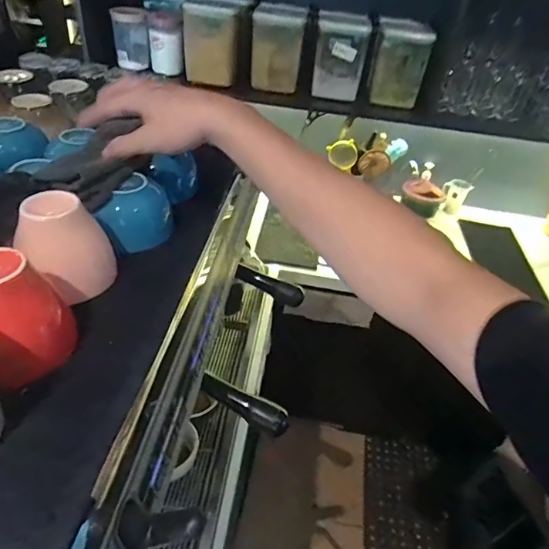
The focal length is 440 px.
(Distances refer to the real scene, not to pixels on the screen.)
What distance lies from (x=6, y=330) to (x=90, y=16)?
56.50 inches

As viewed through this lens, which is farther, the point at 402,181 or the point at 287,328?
the point at 287,328

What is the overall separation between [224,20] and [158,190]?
0.91 metres

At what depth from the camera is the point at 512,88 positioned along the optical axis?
1.28 metres

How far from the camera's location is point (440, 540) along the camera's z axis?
4.753 feet

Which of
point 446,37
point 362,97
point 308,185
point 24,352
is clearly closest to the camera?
point 24,352

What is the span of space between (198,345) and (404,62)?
1076 millimetres

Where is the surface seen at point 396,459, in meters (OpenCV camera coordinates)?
(0.453, 0.687, 1.632)

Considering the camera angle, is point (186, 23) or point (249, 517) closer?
point (186, 23)

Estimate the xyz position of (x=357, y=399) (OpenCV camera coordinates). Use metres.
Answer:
(0.316, 0.475, 1.679)

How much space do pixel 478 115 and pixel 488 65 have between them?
14.6 centimetres

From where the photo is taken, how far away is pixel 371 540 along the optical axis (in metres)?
1.47

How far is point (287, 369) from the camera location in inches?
69.97

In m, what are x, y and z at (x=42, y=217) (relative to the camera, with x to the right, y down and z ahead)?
(-0.194, -0.048, 0.367)

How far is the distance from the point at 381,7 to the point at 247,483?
1491 mm

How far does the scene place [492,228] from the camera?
1.58 metres

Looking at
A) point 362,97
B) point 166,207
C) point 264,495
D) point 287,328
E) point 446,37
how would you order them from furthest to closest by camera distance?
1. point 287,328
2. point 264,495
3. point 362,97
4. point 446,37
5. point 166,207

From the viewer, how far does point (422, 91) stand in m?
1.33

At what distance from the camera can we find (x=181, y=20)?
1.19 metres

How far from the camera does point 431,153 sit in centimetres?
159.6

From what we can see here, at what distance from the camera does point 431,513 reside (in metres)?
1.50

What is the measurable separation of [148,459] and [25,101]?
1.700 ft

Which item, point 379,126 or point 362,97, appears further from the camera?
point 379,126
